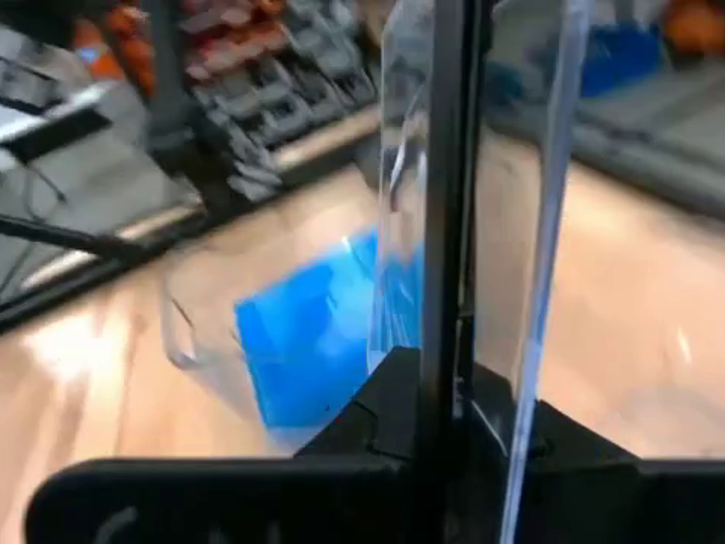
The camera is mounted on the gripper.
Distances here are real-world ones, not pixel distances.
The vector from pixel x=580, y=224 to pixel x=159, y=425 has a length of 39.8 cm.
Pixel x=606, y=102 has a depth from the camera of 245.8 cm.
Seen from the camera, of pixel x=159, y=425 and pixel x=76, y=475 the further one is pixel x=159, y=425.
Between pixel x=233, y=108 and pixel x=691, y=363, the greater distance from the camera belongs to pixel x=233, y=108.
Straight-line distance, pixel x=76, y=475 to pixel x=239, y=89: 222.7 cm.
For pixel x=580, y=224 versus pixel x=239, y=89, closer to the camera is pixel x=580, y=224.
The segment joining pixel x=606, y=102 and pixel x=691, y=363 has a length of 258.4 cm.
